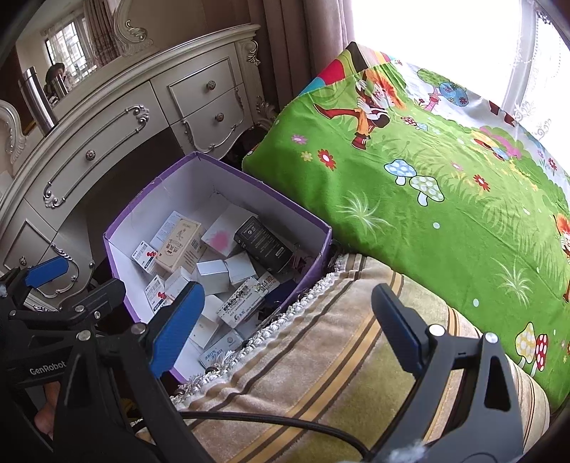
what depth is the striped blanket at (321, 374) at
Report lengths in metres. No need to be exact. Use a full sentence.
The striped blanket at (321, 374) sits 0.10 m from the camera.
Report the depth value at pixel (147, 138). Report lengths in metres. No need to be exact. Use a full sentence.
Pixel (147, 138) has a depth from the camera of 0.46 m.
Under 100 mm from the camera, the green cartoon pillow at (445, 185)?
No.
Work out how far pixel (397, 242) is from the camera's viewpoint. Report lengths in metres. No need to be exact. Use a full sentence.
Pixel (397, 242) appears at a camera distance of 0.23 m.
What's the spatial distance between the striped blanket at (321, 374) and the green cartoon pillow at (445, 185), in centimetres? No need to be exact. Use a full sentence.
The segment joining the striped blanket at (321, 374) and the green cartoon pillow at (445, 185) has a length of 31 cm.
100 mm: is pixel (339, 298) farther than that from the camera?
Yes.
